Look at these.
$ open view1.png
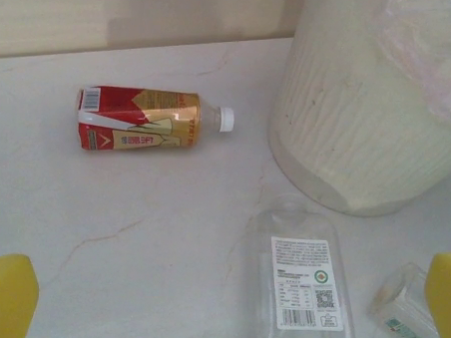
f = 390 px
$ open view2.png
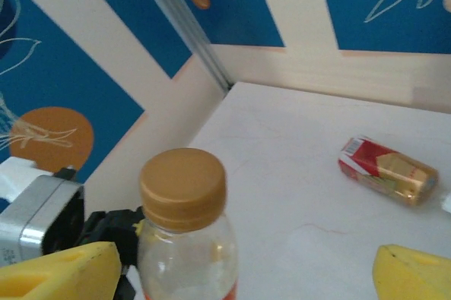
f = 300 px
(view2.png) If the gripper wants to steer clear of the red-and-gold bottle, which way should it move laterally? Left.
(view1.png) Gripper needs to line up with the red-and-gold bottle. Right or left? Left.
